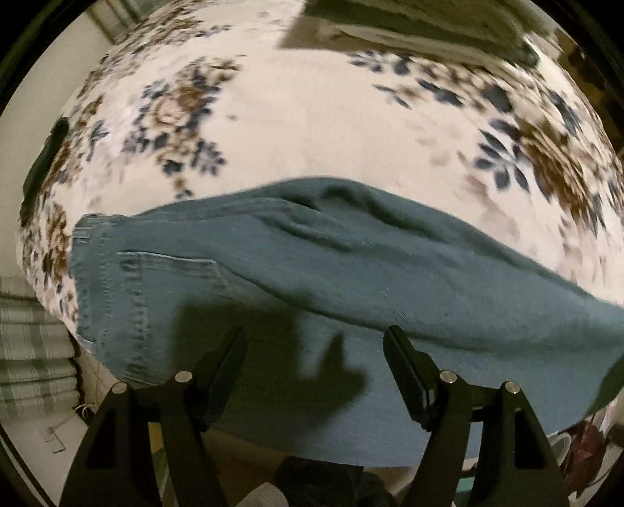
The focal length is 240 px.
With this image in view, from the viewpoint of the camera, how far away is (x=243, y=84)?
0.203 metres

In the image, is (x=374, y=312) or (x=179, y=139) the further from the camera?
(x=179, y=139)

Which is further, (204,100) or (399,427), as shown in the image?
(204,100)

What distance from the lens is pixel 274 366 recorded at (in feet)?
0.545

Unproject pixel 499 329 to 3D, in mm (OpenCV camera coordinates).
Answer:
(150, 51, 146)

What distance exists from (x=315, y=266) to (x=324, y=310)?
3.1cm

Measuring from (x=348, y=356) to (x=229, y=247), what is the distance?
11.9cm

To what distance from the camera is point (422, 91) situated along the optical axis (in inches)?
7.07

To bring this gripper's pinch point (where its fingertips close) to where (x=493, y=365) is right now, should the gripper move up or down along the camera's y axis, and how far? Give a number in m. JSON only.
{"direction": "down", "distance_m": 0.049}

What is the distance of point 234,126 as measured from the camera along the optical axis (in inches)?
7.75

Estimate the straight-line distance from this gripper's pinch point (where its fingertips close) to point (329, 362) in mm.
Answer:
50

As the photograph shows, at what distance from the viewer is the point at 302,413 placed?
0.527ft

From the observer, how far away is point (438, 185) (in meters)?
0.172

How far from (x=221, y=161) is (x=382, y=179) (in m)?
0.144

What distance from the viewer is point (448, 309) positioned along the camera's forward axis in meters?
0.154

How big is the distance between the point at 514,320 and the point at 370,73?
0.277 m

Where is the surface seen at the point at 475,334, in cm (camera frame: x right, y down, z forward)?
(12.5, 5.2, 14.9)

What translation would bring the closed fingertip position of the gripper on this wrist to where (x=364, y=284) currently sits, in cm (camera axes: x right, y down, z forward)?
(3.5, -2.3, 3.3)

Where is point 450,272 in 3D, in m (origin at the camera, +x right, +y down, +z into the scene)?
(0.101, 0.004, 0.157)

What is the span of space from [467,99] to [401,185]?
152 millimetres

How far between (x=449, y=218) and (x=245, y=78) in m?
0.258

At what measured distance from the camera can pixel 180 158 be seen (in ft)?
0.654

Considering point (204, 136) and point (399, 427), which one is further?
point (204, 136)

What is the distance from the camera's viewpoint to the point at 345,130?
0.184 metres

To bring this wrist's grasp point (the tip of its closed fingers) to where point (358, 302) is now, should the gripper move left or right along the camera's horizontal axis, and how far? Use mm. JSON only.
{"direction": "right", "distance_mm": 31}
